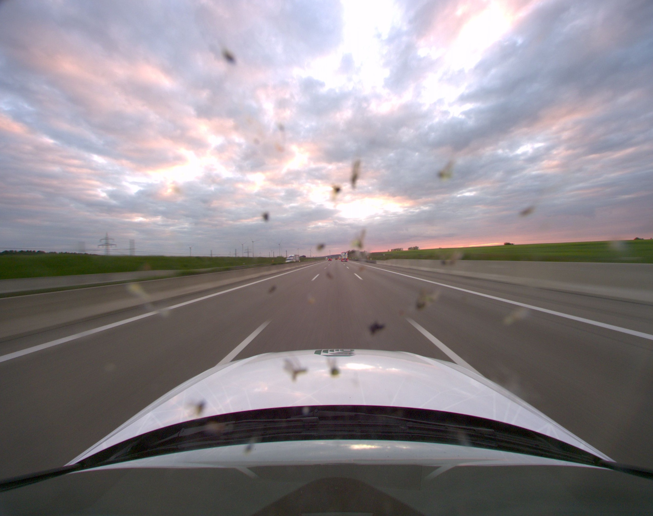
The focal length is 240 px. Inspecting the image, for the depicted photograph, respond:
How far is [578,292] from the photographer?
9.14 meters

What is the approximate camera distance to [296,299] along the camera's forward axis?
878 cm

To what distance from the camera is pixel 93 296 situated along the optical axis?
6.67 meters

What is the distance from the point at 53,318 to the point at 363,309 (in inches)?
292

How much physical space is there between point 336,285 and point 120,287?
877 cm

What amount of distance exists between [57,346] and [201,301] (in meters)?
4.37

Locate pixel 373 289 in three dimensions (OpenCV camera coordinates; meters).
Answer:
(1.93, 1.49, 11.15)

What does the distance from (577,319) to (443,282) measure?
329 inches

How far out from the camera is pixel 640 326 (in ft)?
16.1

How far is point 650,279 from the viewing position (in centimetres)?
723

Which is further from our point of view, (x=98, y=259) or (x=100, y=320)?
(x=98, y=259)

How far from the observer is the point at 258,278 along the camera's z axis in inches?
747

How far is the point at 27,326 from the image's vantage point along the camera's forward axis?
5093mm

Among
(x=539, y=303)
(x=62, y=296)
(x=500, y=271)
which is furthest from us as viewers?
(x=500, y=271)

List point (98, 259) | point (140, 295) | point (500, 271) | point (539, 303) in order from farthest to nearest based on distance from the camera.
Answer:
point (98, 259), point (500, 271), point (140, 295), point (539, 303)

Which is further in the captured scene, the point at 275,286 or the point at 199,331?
the point at 275,286

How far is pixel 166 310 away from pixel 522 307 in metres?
10.2

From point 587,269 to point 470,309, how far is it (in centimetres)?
620

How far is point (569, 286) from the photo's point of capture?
9.60m

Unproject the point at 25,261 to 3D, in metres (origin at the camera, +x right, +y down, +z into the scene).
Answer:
(-30.13, 0.52, 24.09)

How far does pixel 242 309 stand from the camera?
7.30 m

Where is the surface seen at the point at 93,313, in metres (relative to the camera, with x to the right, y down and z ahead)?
(-6.28, 1.48, 6.46)

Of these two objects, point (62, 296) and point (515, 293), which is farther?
point (515, 293)
